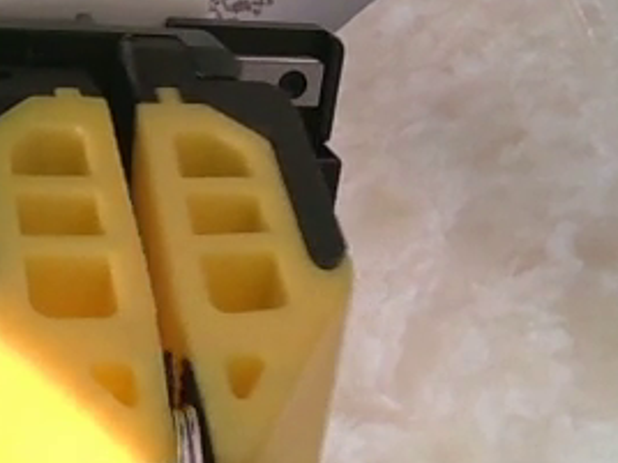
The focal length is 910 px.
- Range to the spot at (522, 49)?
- The spot at (522, 49) sits about 60.8 cm away.
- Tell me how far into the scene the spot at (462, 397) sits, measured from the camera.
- Somewhere near 45.8 cm.
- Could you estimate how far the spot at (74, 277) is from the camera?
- Around 11.1 cm.
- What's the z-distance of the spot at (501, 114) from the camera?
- Roughly 57.8 cm.
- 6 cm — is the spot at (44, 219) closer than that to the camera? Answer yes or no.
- No
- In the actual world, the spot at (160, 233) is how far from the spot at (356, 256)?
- My estimate is 44.5 cm.
